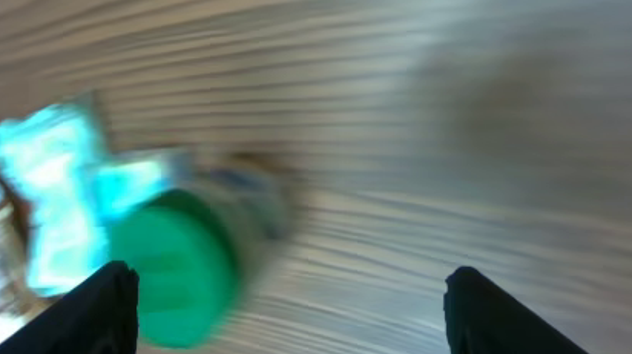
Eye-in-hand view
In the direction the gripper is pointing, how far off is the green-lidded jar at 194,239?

8.7 centimeters

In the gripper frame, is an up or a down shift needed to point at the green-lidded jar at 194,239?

down

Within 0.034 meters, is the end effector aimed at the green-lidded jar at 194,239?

no

